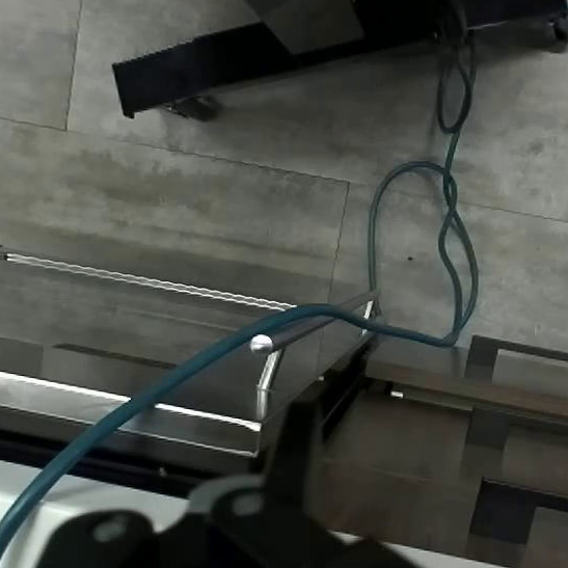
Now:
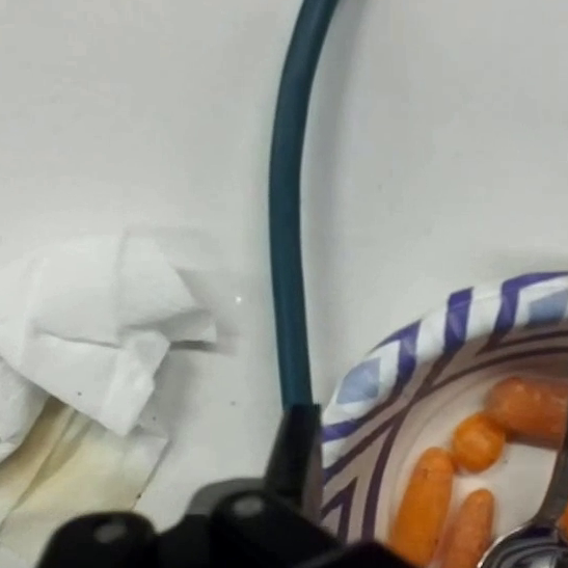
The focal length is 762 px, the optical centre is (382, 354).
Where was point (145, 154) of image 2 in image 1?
out of view
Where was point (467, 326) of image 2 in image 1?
out of view
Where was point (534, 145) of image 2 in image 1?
out of view
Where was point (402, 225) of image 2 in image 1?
out of view
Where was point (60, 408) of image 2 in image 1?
out of view
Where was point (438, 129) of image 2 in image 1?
out of view
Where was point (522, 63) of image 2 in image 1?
out of view
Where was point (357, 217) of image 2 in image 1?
out of view
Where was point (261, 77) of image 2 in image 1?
out of view
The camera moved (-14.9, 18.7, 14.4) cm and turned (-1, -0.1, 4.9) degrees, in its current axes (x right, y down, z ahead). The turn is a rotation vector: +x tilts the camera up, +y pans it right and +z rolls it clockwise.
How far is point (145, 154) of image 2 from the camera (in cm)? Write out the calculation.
Same point in image 1: out of view, so can't triangulate
Depth by eye ≈ 21.9 cm
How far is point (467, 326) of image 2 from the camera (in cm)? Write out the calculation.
Same point in image 1: out of view, so can't triangulate
Depth by eye ≈ 18.5 cm
